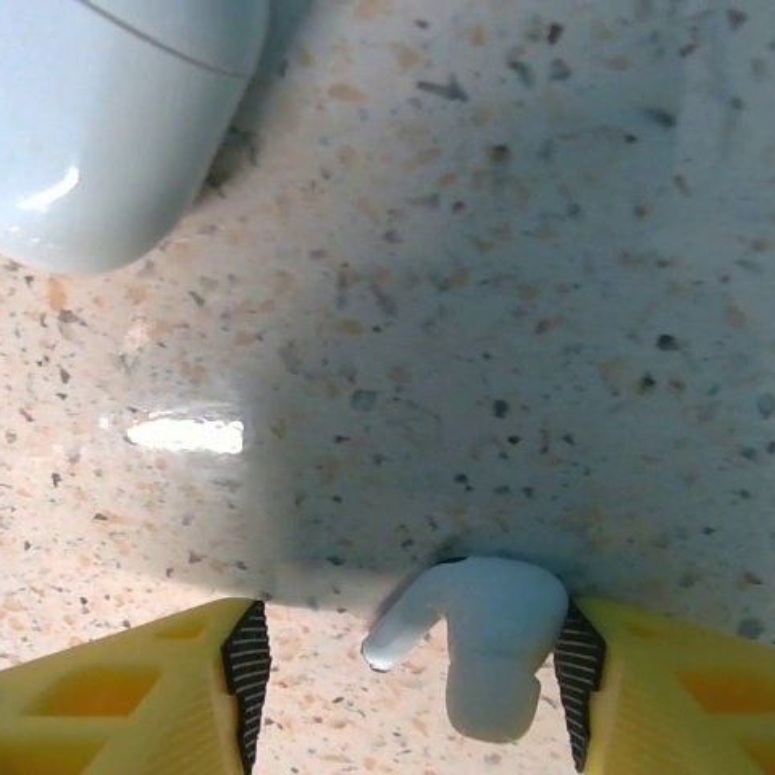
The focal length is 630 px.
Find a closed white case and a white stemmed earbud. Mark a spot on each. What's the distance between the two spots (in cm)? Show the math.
Closed white case: at (65, 110), depth: about 5.5 cm
White stemmed earbud: at (488, 641), depth: about 8.3 cm
Offset in the image plane: about 7.0 cm
Depth offset = 8.3 - 5.5 = 2.8 cm
Total distance = sqrt(offset in the image plane^2 + depth offset^2) = sqrt(7.0^2 + 2.8^2) = 7.5 cm
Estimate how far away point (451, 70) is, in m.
0.066
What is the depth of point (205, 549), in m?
0.099
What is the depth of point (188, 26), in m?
0.052
